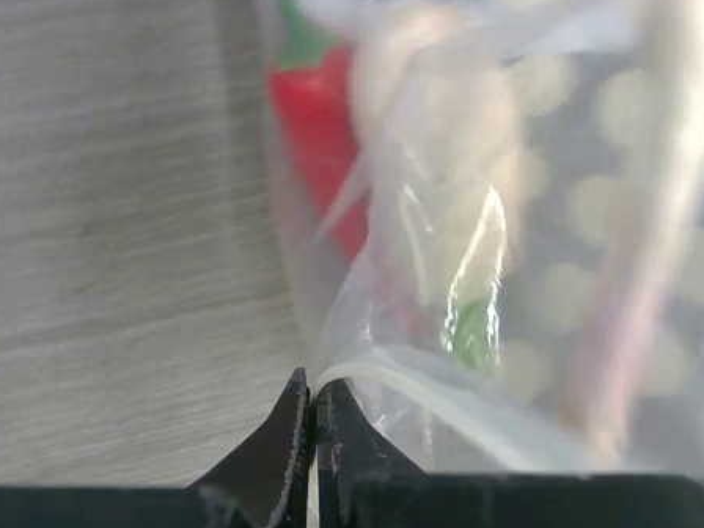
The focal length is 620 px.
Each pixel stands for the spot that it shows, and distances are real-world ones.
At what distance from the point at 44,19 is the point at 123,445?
20.2 cm

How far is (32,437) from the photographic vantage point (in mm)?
285

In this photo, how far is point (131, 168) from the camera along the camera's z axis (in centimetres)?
29.1

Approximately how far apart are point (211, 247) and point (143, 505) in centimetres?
27.6

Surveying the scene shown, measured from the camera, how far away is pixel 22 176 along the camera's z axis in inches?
11.04

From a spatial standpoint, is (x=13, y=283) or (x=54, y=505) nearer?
(x=54, y=505)

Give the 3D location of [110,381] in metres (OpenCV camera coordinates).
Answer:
(-0.117, 0.057, 0.292)

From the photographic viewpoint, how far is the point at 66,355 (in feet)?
0.943

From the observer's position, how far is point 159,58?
11.52 inches

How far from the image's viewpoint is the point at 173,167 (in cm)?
29.6

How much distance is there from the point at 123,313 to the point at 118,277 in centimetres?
1.8

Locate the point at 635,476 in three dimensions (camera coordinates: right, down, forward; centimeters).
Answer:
(1.6, 1.2, 3.5)

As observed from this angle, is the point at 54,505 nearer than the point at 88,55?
Yes

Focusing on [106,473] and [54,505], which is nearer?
[54,505]

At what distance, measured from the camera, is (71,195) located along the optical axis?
0.286m

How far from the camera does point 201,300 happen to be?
301 millimetres

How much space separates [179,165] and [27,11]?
93 mm

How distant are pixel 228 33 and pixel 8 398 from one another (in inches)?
7.96

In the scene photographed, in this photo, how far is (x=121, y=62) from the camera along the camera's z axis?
28.9 centimetres

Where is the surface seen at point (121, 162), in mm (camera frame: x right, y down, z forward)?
(-108, -47, 290)
